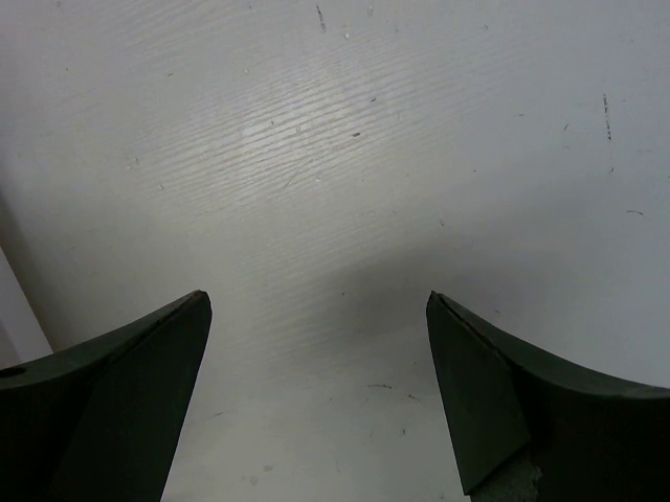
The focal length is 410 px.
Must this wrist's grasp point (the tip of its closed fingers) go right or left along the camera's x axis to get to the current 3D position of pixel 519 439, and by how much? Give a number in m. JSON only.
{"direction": "right", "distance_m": 0.041}

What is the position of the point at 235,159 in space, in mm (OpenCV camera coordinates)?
(-62, -60, 253)

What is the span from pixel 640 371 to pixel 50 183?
1.301 feet

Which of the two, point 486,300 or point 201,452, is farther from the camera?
point 201,452

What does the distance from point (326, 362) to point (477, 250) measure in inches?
4.74

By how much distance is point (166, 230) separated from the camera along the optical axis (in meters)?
0.26

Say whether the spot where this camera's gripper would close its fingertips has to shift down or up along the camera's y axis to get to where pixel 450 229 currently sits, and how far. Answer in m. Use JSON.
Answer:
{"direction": "up", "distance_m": 0.033}

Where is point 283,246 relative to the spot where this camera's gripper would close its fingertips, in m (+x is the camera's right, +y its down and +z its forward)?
(-0.027, -0.024, 0.110)

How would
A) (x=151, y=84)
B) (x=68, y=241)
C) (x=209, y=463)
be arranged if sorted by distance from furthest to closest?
(x=209, y=463), (x=68, y=241), (x=151, y=84)

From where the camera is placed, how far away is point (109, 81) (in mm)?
251

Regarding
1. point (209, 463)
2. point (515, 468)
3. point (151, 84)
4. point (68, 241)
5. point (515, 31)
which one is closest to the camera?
point (515, 468)

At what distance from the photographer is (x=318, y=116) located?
0.24 m

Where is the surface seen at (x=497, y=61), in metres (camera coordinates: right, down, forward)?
(0.092, -0.111, 0.231)

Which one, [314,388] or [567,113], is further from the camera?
[314,388]

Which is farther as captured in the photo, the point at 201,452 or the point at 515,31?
the point at 201,452

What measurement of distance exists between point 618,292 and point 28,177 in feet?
1.25

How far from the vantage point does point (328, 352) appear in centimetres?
27.0

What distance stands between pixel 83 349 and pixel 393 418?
8.84 inches

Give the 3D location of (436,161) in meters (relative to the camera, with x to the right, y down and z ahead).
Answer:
(0.060, -0.057, 0.243)

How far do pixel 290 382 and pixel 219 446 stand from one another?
0.07 meters

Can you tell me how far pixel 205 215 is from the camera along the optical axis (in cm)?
26.0

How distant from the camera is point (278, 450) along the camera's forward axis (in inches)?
11.23

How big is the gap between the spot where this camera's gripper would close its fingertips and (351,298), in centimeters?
11.4

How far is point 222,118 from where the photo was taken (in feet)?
0.82

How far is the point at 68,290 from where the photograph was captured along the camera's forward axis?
0.28 meters

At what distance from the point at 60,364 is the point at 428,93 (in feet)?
0.73

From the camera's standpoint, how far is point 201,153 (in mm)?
254
